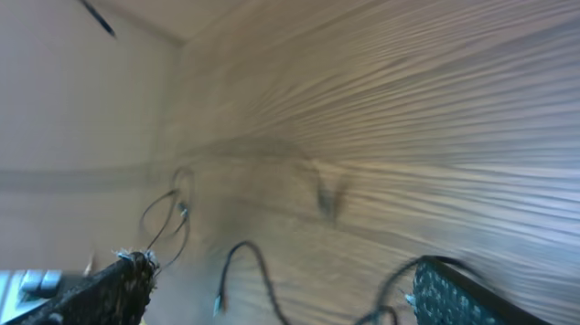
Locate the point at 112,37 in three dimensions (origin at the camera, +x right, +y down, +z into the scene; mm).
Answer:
(-531, -373, 873)

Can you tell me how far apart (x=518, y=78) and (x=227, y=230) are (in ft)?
1.468

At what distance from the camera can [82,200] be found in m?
0.831

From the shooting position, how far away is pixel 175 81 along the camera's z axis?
94.4cm

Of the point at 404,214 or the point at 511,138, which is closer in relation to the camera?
the point at 511,138

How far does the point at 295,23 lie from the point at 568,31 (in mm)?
369

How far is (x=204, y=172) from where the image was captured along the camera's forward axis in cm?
63.8

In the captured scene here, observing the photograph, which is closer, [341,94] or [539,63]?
[539,63]

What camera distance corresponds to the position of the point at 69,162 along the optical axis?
81.1 cm

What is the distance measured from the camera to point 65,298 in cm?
6.3

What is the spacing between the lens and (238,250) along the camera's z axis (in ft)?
1.584

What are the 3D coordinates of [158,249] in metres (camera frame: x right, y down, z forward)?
(-0.326, 0.217, 0.734)

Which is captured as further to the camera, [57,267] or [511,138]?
[57,267]

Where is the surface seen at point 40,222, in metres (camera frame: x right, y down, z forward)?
(-0.658, 0.158, 0.771)

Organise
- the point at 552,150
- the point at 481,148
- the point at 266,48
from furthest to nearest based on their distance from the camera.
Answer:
the point at 266,48, the point at 481,148, the point at 552,150

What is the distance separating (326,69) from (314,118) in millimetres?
72

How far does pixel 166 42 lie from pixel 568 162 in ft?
3.468

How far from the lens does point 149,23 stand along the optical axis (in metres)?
0.893

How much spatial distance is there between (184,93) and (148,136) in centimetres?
21.2

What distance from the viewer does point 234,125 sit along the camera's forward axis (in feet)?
1.909

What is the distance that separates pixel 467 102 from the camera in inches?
10.54

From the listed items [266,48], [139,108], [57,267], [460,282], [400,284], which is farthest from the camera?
[139,108]

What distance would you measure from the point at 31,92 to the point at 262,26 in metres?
0.644
